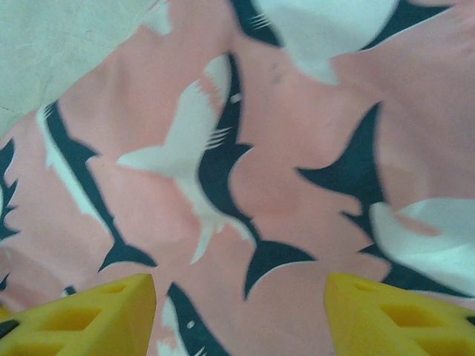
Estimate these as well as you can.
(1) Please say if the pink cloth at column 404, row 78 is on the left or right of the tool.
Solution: right
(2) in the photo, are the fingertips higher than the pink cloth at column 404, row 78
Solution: no
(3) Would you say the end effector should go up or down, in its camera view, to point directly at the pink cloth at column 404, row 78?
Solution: up
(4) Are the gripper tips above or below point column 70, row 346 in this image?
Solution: above
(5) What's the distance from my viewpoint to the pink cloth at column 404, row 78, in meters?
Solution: 0.15 m
